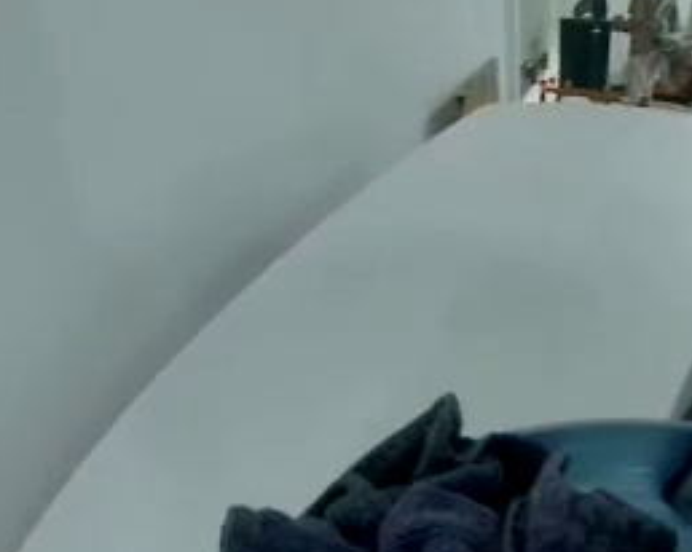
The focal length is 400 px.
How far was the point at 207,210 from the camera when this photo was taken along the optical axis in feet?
1.341

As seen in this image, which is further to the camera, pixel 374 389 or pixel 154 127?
pixel 154 127

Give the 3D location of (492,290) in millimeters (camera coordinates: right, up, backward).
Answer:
(94, -8, -256)

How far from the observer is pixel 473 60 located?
0.995 m

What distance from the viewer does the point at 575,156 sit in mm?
391

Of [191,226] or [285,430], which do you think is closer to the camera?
[285,430]

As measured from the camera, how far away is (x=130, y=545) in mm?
163

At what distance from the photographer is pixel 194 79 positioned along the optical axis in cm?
38.1

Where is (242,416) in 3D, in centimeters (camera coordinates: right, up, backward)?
(-5.6, -7.1, -21.1)

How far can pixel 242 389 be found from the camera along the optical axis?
0.227 m

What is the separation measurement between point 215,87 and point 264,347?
0.281 m

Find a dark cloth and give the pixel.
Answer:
(459, 542)

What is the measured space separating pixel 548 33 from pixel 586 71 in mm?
669

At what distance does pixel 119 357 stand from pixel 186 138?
0.195m

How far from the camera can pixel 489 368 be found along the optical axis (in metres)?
0.206

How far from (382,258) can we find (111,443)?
0.210m

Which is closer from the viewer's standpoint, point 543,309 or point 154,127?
point 543,309

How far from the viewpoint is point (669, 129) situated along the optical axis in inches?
16.50
